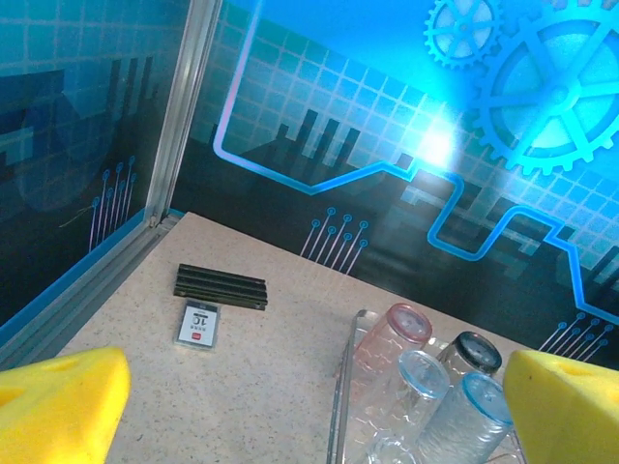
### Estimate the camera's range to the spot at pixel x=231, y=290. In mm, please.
622 mm.

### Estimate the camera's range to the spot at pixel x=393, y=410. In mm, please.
416 mm.

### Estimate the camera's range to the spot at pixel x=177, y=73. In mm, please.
649 mm.

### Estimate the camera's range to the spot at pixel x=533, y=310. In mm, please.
838 mm.

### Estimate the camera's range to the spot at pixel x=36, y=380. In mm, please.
73 mm.

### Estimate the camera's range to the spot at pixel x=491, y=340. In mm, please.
841 mm.

